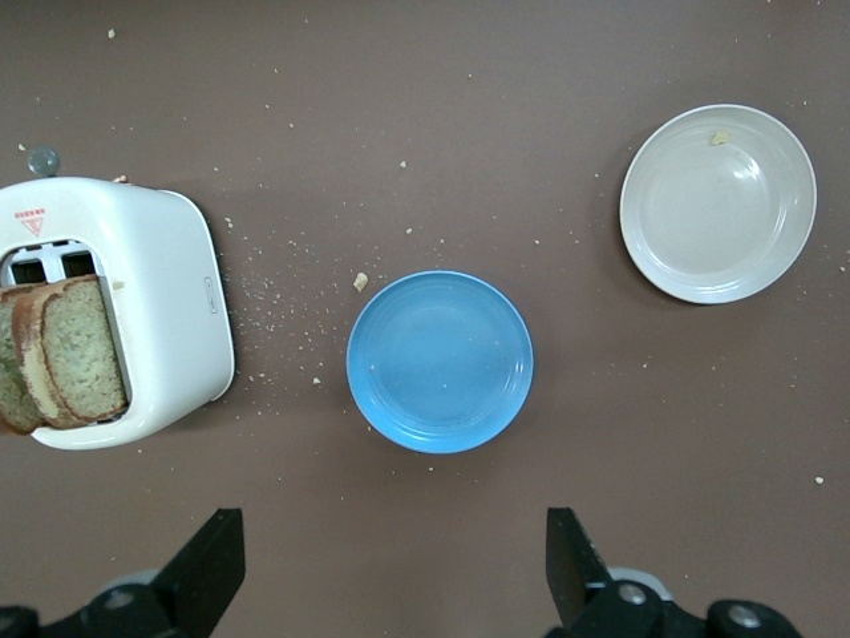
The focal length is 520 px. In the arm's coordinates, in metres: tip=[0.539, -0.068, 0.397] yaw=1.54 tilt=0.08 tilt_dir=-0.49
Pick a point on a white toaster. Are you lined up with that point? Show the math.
White toaster: at (160, 306)
Where the gripper would land: (434, 321)
Offset right in the image ~ -0.225 m
Offset up in the image ~ 0.037 m
Image right, in the arm's axes = (cos(yaw), sin(yaw)) = (cos(1.54), sin(1.54)) = (0.031, 1.000)
Image up, in the arm's axes = (-sin(yaw), cos(yaw)) = (-1.000, 0.031)
Move = offset right * image right + offset up * image up = -0.225 * (0.031, 1.000) + 0.037 * (-1.000, 0.031) = (-0.044, -0.224) m
Target = tip + move = (0.539, -0.068) + (-0.044, -0.224) = (0.495, -0.292) m
Length of the move = sqrt((-0.044)**2 + (-0.224)**2) = 0.228 m
Lined up (within 0.02 m)? 0.228 >= 0.02, so no
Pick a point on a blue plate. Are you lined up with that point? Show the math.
Blue plate: at (440, 360)
Where the gripper would land: (434, 321)
Offset right in the image ~ 0.006 m
Offset up in the image ~ -0.044 m
Image right, in the arm's axes = (cos(yaw), sin(yaw)) = (cos(1.54), sin(1.54)) = (0.031, 1.000)
Image up, in the arm's axes = (-sin(yaw), cos(yaw)) = (-1.000, 0.031)
Move = offset right * image right + offset up * image up = 0.006 * (0.031, 1.000) + (-0.044) * (-1.000, 0.031) = (0.044, 0.005) m
Target = tip + move = (0.539, -0.068) + (0.044, 0.005) = (0.583, -0.063) m
Length of the move = sqrt(0.044**2 + 0.005**2) = 0.044 m
Lined up (within 0.02 m)? 0.044 >= 0.02, so no
